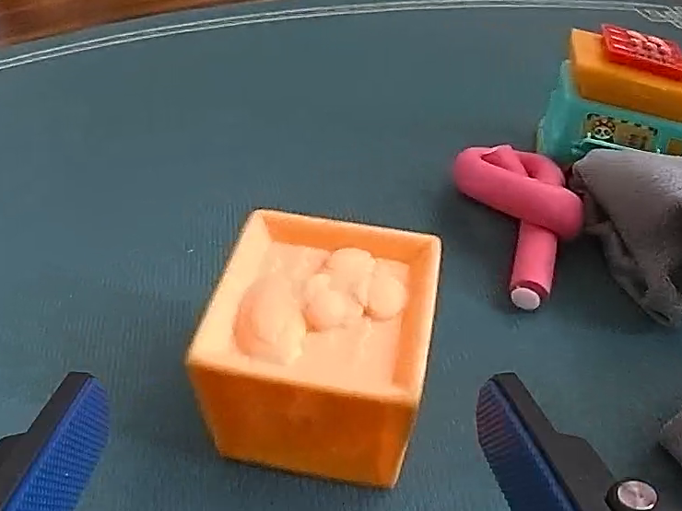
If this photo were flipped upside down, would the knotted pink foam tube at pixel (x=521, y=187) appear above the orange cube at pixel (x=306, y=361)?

No.

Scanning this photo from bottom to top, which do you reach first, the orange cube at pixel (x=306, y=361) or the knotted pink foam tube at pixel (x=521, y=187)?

The orange cube.

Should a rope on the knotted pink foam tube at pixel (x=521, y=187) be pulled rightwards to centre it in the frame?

No.

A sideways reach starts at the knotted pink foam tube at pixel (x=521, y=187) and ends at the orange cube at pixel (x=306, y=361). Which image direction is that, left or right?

Left.

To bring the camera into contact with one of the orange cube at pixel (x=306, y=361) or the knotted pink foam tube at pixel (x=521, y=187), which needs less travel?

The orange cube.

